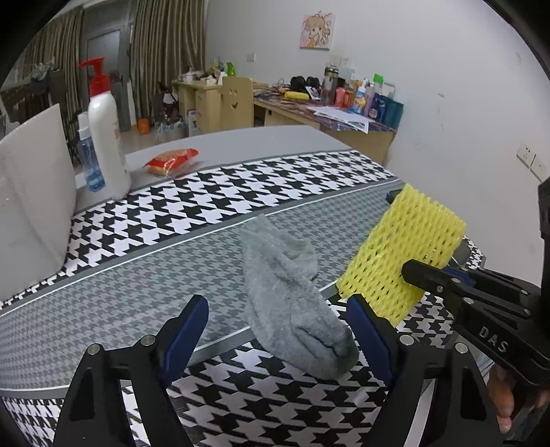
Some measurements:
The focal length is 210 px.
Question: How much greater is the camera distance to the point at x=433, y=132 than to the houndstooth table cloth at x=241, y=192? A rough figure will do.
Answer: 0.43 meters

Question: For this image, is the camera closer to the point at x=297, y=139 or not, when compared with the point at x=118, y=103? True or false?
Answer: true

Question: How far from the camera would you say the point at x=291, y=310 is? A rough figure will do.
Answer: 0.14 meters

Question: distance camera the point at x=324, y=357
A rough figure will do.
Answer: 0.13 meters

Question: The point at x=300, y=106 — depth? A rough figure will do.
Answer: 0.74 meters

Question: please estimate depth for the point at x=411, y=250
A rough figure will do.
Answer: 0.14 meters

